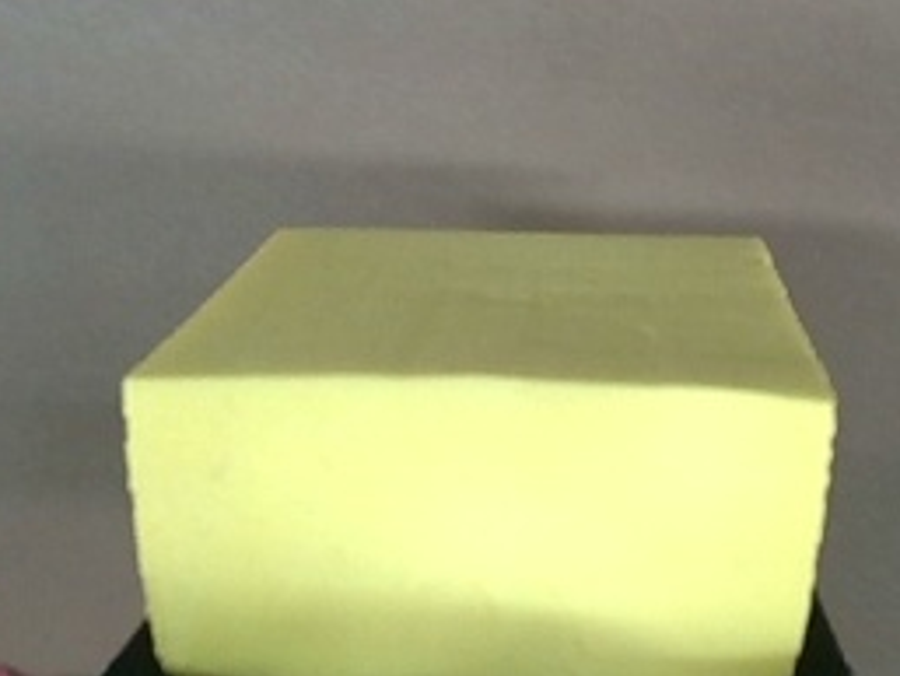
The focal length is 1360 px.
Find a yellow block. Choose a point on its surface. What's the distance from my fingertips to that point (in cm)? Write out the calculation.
Where the fingertips would meet: pixel (496, 658), depth ≈ 16.4 cm
Yellow block: pixel (481, 495), depth ≈ 11.9 cm
Forward = object depth - fingertip depth = 11.9 - 16.4 = -4.5 cm
Right of the fingertips ≈ 0.2 cm
Down from the fingertips ≈ -3.1 cm
Distance = sqrt(forward^2 + right^2 + down^2) = sqrt((-4.5)^2 + 0.2^2 + (-3.1)^2) = 5.5 cm
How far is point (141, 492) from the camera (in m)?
0.119
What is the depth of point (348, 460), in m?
0.118
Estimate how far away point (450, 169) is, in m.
0.232
